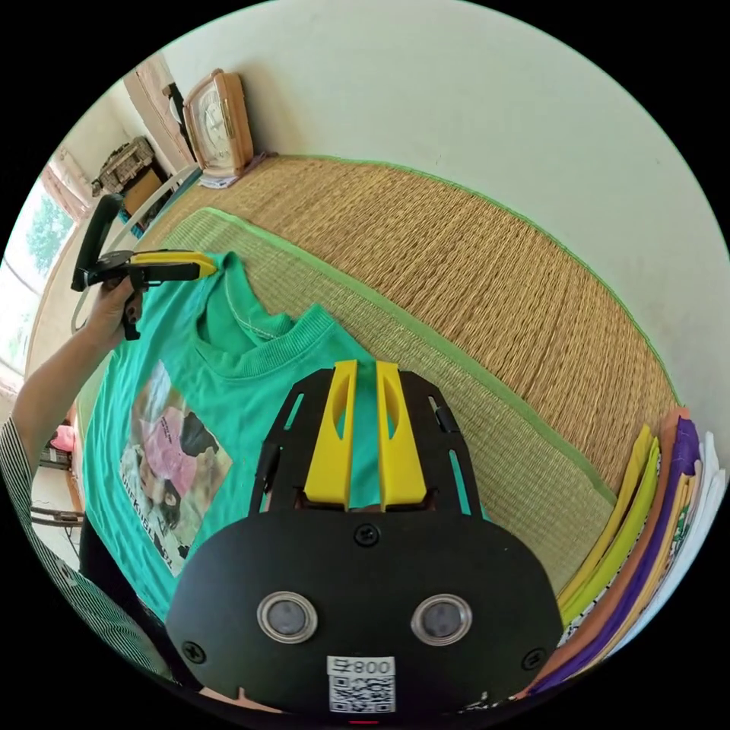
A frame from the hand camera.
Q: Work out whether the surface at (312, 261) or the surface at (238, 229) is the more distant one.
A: The surface at (238, 229)
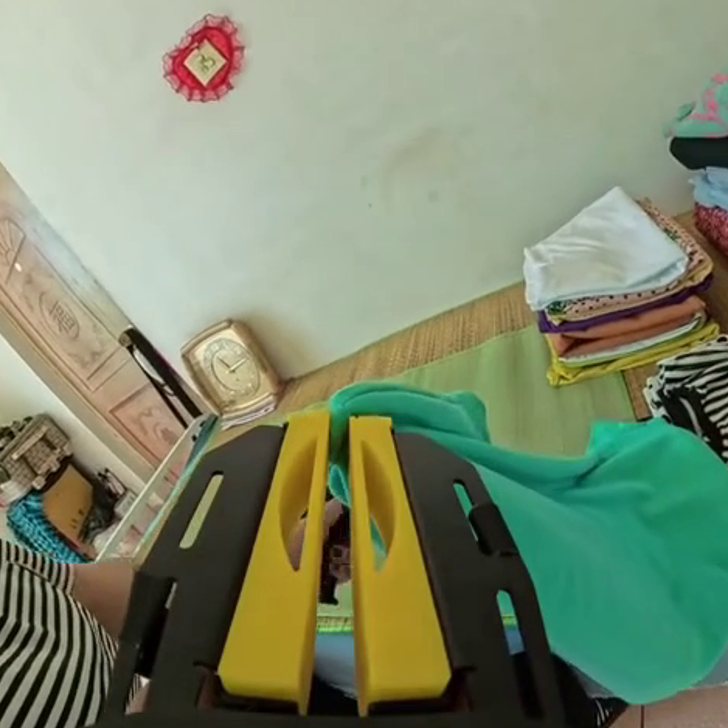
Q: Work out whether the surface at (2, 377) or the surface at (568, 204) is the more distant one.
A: The surface at (2, 377)
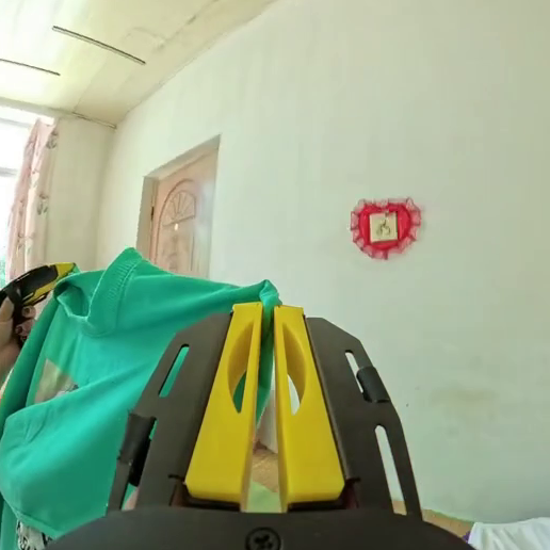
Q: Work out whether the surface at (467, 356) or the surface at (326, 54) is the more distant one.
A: The surface at (326, 54)
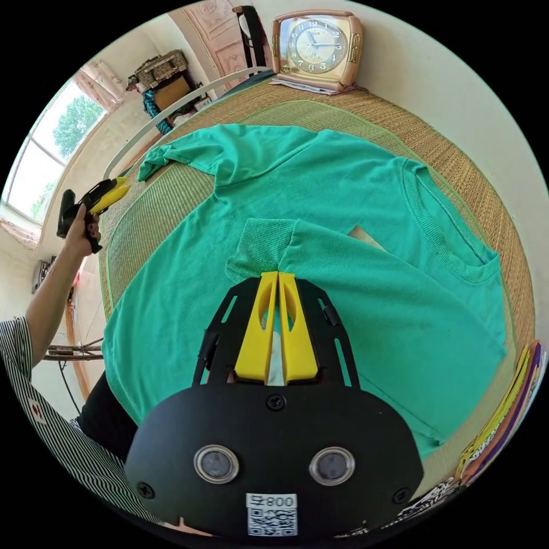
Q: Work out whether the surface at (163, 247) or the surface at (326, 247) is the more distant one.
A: The surface at (163, 247)
